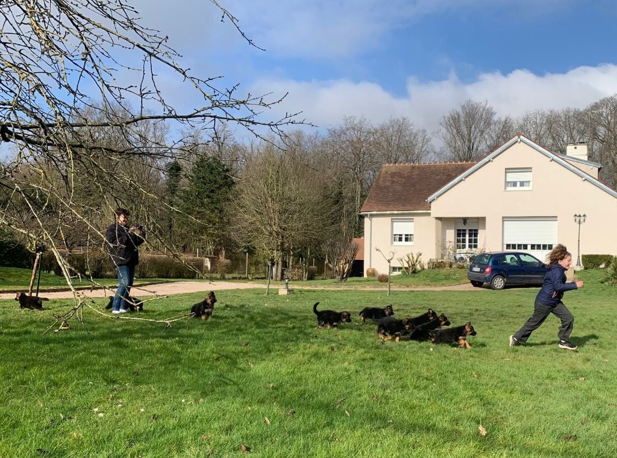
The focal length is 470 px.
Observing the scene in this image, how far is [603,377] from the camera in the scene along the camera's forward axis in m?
5.80

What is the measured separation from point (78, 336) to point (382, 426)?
424 centimetres

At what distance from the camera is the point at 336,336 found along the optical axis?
7.25 metres

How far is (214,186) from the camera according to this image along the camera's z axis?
35.8 feet

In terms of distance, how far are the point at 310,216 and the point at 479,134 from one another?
31.9 m

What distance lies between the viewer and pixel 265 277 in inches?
1378

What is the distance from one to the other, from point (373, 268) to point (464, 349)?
2277 centimetres

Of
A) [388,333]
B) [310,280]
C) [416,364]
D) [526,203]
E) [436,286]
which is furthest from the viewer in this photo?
[310,280]

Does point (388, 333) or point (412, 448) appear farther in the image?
point (388, 333)

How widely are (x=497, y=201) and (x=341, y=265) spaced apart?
9.84 metres

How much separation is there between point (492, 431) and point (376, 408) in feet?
3.20

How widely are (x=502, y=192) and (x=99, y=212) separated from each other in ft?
87.2

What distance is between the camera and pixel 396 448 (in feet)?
11.1

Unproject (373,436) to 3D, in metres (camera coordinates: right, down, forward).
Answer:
(0.50, 1.58, 3.61)

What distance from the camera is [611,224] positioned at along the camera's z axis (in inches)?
989

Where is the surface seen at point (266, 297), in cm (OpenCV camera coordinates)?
(-127, 205, 1412)

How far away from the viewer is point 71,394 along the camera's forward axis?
4.18 metres

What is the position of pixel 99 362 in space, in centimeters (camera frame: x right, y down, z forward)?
(-223, 143, 505)

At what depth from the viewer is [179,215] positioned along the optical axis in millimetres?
4871

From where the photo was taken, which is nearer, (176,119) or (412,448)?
(412,448)

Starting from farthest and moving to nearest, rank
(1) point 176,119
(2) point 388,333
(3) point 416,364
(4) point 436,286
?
(4) point 436,286, (2) point 388,333, (3) point 416,364, (1) point 176,119

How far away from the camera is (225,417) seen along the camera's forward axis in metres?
3.86

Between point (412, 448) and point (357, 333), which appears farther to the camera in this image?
point (357, 333)
